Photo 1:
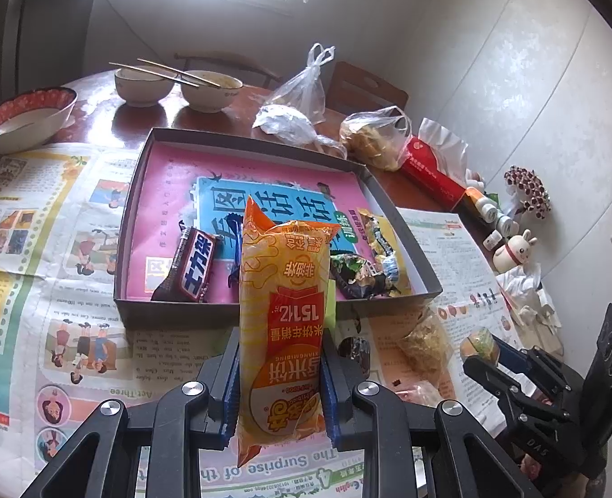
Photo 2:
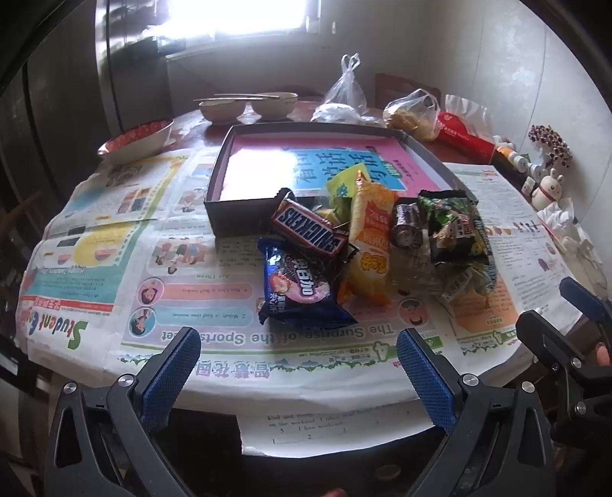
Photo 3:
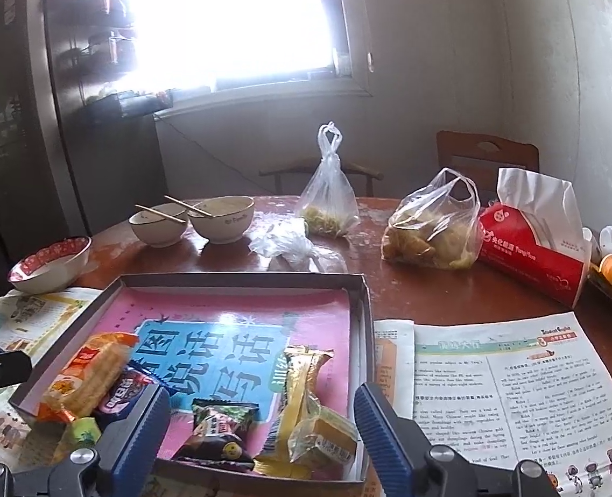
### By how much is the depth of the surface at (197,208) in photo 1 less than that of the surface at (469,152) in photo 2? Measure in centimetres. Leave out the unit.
18.3

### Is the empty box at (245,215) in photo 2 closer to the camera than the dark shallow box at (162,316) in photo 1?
No

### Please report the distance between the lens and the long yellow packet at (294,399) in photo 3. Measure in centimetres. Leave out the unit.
20.2

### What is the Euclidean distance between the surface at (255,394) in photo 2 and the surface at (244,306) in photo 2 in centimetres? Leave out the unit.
6.6

